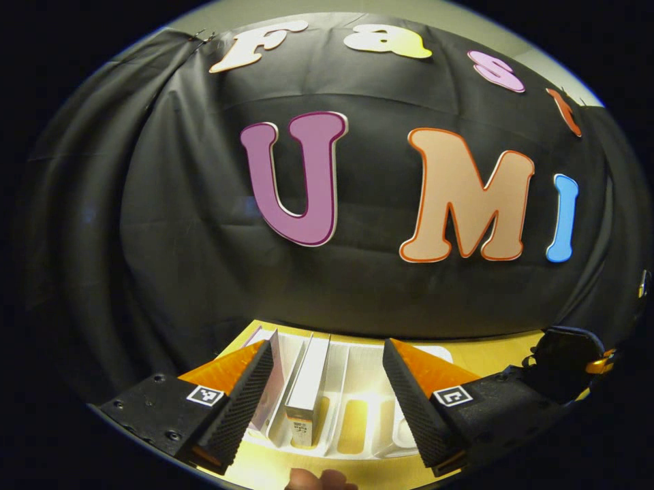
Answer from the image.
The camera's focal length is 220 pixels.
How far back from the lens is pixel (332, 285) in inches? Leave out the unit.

21.3

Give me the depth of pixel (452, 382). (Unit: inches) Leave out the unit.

2.9

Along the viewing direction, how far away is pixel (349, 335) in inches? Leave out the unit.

24.0

